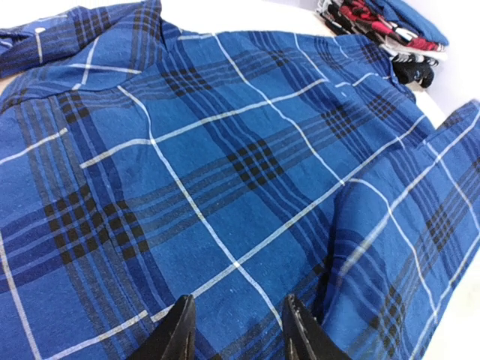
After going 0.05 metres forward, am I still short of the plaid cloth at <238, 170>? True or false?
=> True
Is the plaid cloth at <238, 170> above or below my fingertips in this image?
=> Above
